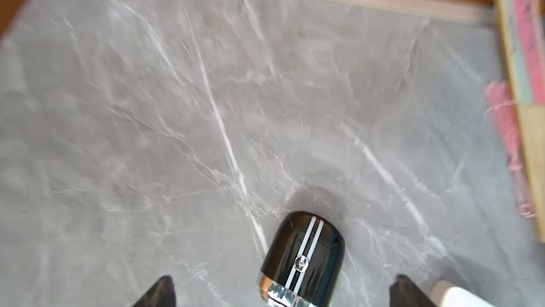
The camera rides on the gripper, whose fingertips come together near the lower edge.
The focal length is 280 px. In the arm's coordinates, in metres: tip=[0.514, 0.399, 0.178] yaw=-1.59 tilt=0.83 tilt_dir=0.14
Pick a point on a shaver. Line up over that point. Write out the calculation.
Shaver: pixel (301, 259)
Spot straight below the gripper: (312, 265)
Gap right in the picture ≈ -0.008 m
Gap up in the picture ≈ 0.004 m
Picture right, in the arm's axes = (cos(yaw), sin(yaw)) = (cos(-1.59), sin(-1.59)) = (-0.019, -1.000)
Picture up, in the arm's axes = (-sin(yaw), cos(yaw)) = (1.000, -0.019)
Move = gap right * picture right + gap up * picture up = -0.008 * (-0.019, -1.000) + 0.004 * (1.000, -0.019) = (0.004, 0.008) m
Target = tip + move = (0.514, 0.399) + (0.004, 0.008) = (0.518, 0.407) m
Distance to move = sqrt(0.004^2 + 0.008^2) = 0.009 m
Lined up to begin with (within 0.02 m)? 0.009 < 0.02, so yes
